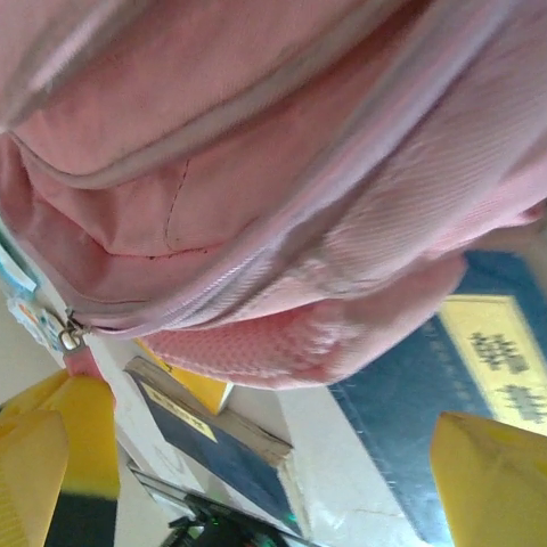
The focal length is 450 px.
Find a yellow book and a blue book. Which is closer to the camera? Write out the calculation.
Yellow book: at (211, 392), depth: about 33.4 cm
Blue book: at (226, 443), depth: about 37.1 cm
Depths: 33.4 < 37.1
Closer to the camera: yellow book
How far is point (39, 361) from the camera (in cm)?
73.3
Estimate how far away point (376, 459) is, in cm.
24.6
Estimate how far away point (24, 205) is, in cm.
20.2
